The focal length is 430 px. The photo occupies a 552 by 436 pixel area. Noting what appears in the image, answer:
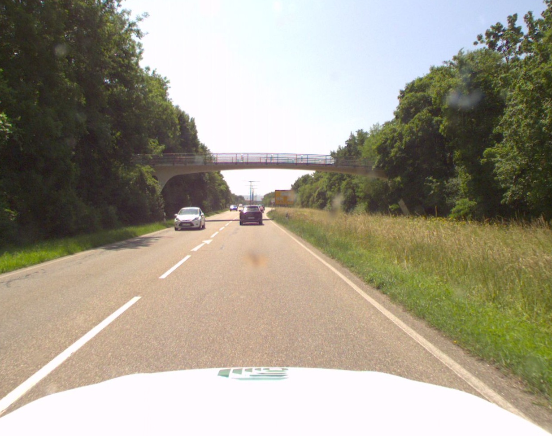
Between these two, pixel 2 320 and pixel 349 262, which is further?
pixel 349 262

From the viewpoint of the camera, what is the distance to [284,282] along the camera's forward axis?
8.66 meters

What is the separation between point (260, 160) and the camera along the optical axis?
151 ft

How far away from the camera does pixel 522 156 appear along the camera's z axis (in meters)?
25.6

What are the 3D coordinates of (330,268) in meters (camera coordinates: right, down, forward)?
(1.25, 1.15, 10.44)

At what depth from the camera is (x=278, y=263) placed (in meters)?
11.4

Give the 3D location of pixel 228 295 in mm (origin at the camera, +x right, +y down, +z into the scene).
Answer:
(-855, 1304, 7482)

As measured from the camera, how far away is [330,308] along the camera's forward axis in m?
6.57

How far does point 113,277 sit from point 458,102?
108 feet

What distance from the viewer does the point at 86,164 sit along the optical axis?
32.2m

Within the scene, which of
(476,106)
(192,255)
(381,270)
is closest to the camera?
(381,270)

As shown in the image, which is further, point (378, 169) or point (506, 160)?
point (378, 169)

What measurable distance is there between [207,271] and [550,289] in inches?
260

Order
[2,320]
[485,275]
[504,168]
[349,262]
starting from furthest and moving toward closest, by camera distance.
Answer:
[504,168]
[349,262]
[485,275]
[2,320]

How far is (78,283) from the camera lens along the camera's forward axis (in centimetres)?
867

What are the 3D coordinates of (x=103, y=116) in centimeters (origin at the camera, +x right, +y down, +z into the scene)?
(-1212, -696, 2933)

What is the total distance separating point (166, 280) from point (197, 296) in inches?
72.5

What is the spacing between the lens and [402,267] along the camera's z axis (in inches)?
408

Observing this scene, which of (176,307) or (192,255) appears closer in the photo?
(176,307)

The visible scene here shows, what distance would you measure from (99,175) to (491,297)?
29621 millimetres

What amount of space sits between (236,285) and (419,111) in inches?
1327

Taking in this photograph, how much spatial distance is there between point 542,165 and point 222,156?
29.0 m

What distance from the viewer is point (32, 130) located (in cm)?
1741
